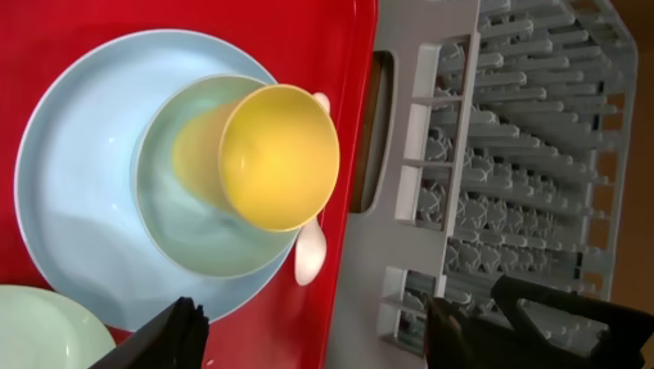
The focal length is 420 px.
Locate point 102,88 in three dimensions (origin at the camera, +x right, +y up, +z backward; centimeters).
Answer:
(-12.8, 5.5, -23.0)

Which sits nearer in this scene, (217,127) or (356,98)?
(217,127)

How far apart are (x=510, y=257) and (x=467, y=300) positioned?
23.9 centimetres

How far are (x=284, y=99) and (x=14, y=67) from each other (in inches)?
5.47

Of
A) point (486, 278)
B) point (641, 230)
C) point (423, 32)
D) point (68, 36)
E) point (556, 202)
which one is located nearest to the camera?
point (68, 36)

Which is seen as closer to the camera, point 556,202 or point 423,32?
point 423,32

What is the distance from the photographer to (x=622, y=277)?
0.674 meters

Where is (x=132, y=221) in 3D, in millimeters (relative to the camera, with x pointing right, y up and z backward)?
(-118, -23, -250)

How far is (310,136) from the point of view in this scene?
0.244 m

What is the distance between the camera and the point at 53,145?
0.218 meters

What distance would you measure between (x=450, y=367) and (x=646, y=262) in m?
0.755

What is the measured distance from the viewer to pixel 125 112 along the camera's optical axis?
9.48 inches

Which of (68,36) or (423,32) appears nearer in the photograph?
(68,36)

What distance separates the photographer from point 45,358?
0.736 ft

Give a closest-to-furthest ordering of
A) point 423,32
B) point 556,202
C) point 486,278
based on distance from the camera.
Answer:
point 423,32 < point 486,278 < point 556,202

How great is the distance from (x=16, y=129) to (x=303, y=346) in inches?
10.34

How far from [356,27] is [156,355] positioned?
342 mm

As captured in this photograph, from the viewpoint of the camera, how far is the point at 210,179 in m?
0.201

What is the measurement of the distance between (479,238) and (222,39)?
0.379 metres

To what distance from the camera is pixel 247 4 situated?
292 mm

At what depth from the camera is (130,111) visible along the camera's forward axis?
0.243 metres

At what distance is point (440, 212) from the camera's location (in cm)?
33.5

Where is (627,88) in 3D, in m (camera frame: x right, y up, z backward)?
(0.456, 0.147, -0.635)
